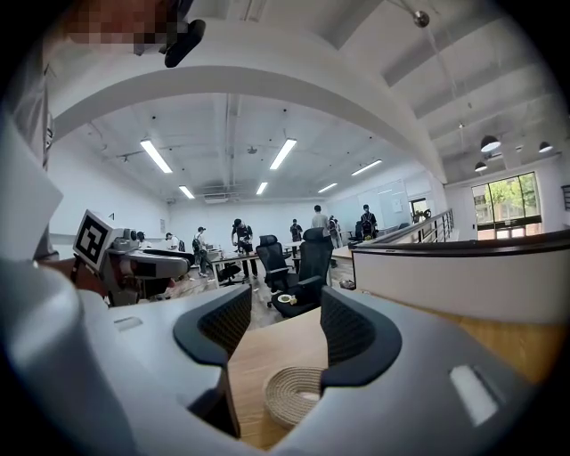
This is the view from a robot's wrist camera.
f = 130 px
The nearer to the camera, of the spot at [326, 206] and the spot at [245, 242], is the spot at [245, 242].
Of the spot at [190, 219] and the spot at [289, 299], the lower depth value goes to the spot at [289, 299].
The estimated depth of the spot at [289, 322] from the camera is 0.53 m.
As far as I can tell, the spot at [206, 289] is 2.86 m from the camera.
